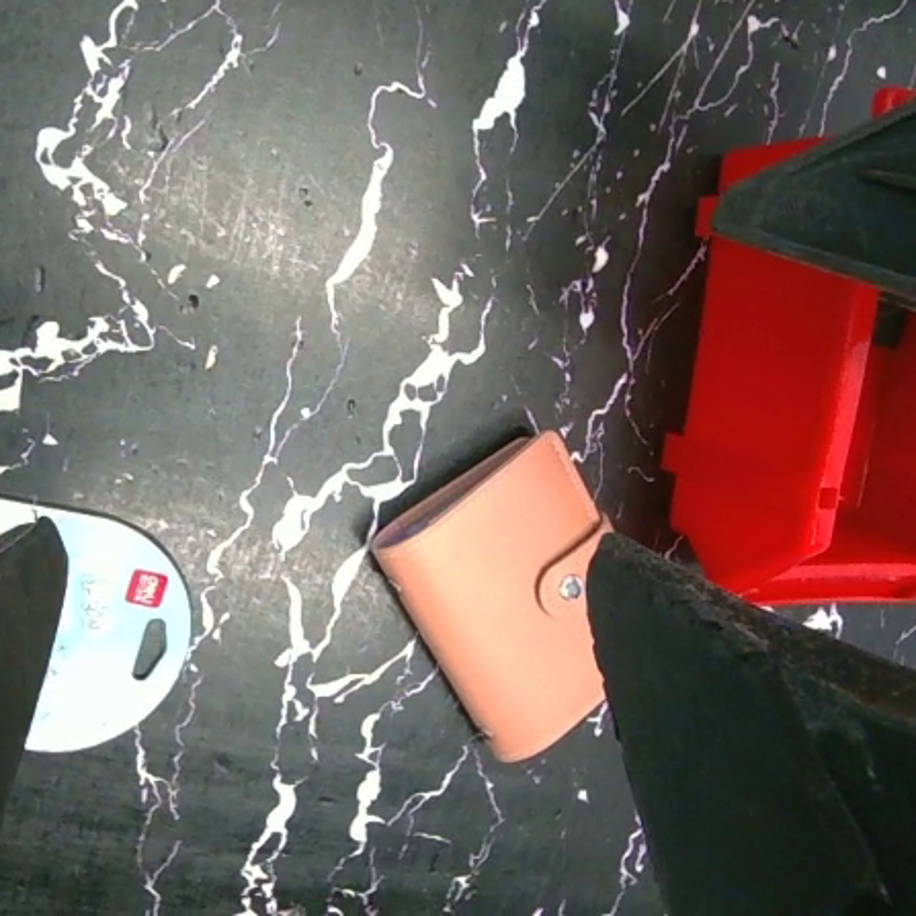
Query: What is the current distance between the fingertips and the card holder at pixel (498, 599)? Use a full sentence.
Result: The straight-line distance between the gripper tips and the card holder at pixel (498, 599) is 17.8 centimetres.
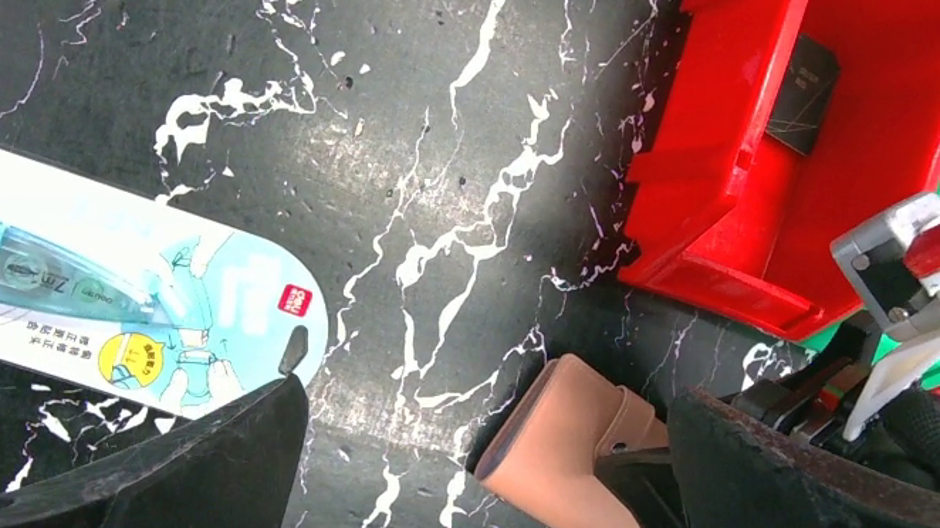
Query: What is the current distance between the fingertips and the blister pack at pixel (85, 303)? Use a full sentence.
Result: The straight-line distance between the gripper tips and the blister pack at pixel (85, 303) is 16.3 centimetres.
